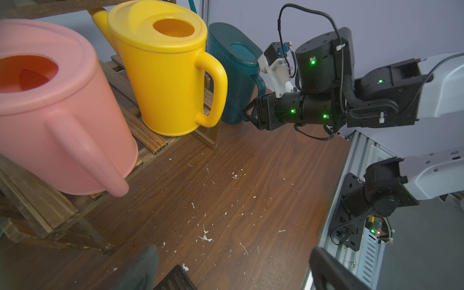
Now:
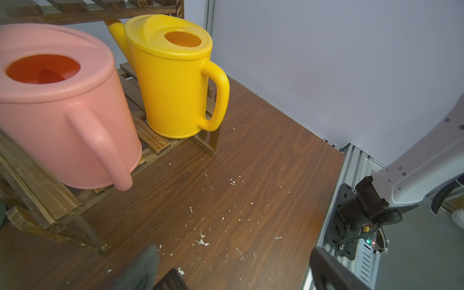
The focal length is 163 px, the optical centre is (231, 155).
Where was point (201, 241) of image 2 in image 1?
[204, 237]
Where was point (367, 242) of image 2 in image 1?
[372, 232]
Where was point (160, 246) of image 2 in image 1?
[164, 243]
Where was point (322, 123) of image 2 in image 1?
hidden
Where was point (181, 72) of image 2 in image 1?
[174, 66]
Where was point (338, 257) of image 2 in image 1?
[343, 249]
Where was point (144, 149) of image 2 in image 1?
[141, 149]
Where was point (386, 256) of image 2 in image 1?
[391, 246]
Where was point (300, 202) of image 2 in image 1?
[304, 194]
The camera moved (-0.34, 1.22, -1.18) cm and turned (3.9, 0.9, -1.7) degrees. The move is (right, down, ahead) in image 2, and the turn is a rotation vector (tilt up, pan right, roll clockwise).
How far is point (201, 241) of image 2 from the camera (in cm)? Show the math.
In image 1: (204, 237)
Lens distortion: small, but non-square pixels can throw off triangulation
Estimated depth ≈ 33.3 cm
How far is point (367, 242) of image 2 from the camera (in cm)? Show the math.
In image 1: (372, 232)
Lens distortion: small, but non-square pixels can throw off triangulation
Estimated depth ≈ 41.0 cm
